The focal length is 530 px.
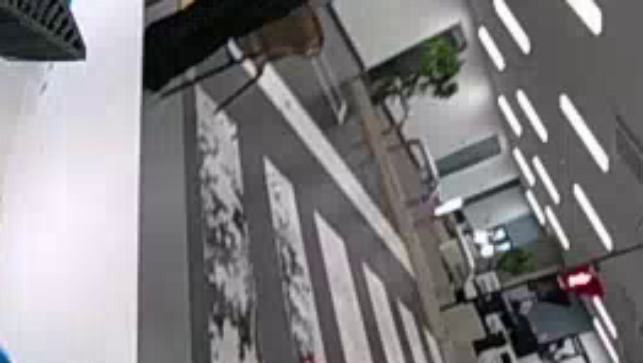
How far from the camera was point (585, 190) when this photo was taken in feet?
21.964

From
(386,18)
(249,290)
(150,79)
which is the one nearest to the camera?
(150,79)

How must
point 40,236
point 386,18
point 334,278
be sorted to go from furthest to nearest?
1. point 386,18
2. point 334,278
3. point 40,236

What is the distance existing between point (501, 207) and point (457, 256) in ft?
3.680

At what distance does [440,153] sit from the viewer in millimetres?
8125

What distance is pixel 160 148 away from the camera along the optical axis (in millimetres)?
2300

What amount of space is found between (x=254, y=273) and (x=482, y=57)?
6.168 meters

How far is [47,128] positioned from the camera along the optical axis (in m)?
0.494

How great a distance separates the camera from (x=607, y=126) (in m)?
5.489

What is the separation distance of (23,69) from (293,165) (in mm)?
3617

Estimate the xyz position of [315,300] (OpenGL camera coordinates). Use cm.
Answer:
(-4.4, -73.8, -326.4)

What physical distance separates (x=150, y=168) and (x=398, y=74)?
6.219m

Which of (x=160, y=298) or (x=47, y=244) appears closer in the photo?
(x=47, y=244)

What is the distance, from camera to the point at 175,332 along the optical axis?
5.952 feet

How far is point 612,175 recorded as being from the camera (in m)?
5.804

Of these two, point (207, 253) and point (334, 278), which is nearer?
point (207, 253)

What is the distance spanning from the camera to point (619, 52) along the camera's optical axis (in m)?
4.731

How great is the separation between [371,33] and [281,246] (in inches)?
212.62

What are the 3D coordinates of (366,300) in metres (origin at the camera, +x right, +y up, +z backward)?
(0.367, -0.992, -4.414)

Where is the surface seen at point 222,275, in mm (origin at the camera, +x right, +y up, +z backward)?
(-442, -419, -2308)

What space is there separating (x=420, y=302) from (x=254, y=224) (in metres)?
4.238

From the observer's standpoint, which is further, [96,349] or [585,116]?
[585,116]

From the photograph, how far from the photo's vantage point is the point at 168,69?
2.187 m
